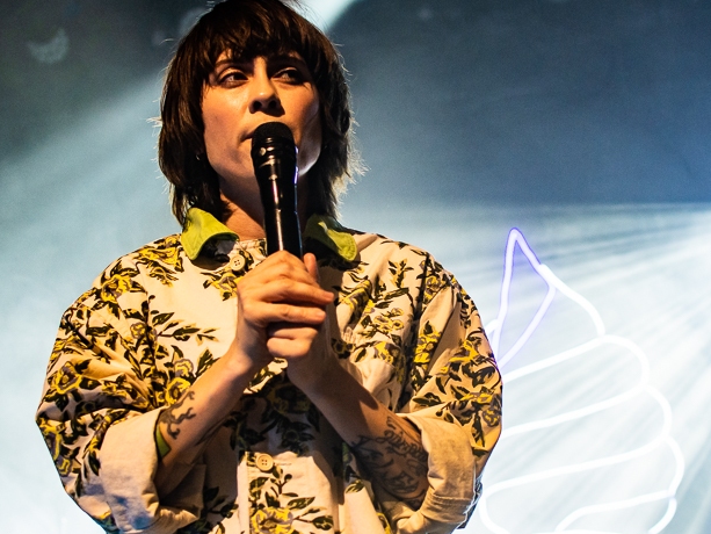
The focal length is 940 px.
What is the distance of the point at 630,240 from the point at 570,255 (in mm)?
260

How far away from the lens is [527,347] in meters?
3.45

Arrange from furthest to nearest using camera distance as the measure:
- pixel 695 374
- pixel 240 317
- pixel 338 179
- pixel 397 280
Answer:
1. pixel 695 374
2. pixel 338 179
3. pixel 397 280
4. pixel 240 317

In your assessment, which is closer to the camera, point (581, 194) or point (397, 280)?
point (397, 280)

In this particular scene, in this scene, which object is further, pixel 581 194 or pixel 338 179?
pixel 581 194

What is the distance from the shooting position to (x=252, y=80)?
104cm

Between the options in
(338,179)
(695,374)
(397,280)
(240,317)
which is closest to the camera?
(240,317)

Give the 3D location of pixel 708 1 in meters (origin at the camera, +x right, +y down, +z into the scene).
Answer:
(1.44, -1.08, 3.93)

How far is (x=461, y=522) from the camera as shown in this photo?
869 mm

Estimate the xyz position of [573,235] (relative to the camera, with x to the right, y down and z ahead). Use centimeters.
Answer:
(84, -12, 363)

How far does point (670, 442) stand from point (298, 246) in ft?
9.49

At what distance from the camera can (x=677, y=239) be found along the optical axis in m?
3.68

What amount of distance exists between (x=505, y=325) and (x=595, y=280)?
41 cm

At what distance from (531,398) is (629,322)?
1.62 feet

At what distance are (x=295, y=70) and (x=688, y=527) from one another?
282cm

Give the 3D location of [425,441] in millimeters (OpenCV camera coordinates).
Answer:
(63, 158, 842)

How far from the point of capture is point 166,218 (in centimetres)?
374

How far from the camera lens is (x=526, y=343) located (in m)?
3.45

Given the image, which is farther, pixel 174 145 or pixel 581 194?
pixel 581 194

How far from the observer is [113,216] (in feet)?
12.2

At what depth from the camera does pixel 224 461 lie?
87 centimetres

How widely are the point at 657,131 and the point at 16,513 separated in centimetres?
288

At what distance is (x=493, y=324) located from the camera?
3.45m
